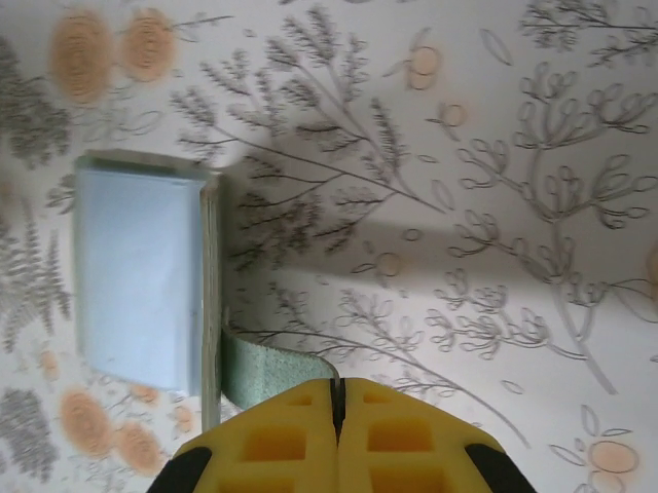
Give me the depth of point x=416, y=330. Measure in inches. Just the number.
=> 5.7
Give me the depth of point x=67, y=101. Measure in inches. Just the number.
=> 7.6
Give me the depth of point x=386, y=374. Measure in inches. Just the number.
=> 6.0
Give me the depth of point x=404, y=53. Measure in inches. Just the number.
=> 5.2
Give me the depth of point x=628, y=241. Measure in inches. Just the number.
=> 4.6
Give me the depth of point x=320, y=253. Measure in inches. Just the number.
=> 6.1
